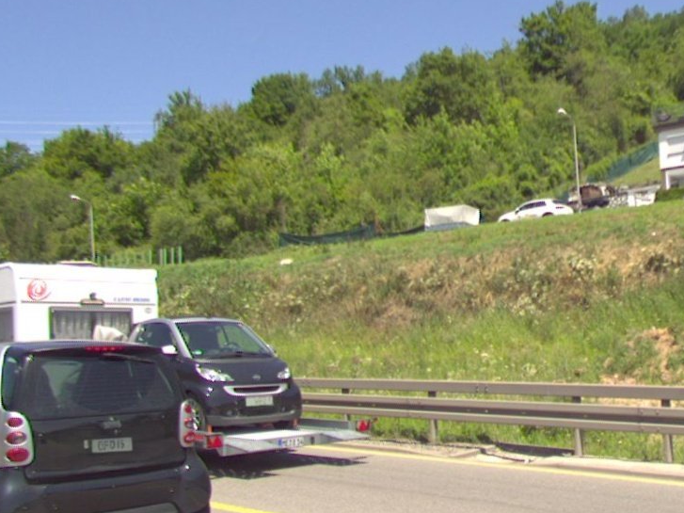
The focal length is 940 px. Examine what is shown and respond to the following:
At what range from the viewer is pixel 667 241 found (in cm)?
3463

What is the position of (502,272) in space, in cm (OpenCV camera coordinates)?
(652, 59, 3764)

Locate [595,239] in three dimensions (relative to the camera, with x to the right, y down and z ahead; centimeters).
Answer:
(1031, -73, 3749)

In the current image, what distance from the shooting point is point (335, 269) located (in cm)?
4545

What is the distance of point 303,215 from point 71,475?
69.5m

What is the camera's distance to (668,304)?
29.4m

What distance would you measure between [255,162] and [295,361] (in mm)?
69550

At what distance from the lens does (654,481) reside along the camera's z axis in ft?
31.1

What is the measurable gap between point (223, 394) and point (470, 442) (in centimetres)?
781

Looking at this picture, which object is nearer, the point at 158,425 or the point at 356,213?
the point at 158,425

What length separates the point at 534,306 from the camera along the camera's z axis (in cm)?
3471

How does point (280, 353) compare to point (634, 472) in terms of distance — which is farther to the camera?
point (280, 353)

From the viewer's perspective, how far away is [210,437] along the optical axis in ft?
19.0

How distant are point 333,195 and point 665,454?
64.6 m

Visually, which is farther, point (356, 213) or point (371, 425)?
point (356, 213)

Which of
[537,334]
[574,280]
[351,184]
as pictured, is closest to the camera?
[537,334]

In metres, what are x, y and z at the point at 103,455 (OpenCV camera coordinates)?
(-1.31, 1.08, 5.48)

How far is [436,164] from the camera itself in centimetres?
7391

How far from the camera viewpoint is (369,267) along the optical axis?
146ft

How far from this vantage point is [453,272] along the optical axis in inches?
1543

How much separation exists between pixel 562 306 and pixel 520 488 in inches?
979

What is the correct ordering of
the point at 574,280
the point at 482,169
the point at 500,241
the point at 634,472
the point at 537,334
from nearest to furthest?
the point at 634,472
the point at 537,334
the point at 574,280
the point at 500,241
the point at 482,169

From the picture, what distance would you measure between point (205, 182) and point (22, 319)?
6263 cm
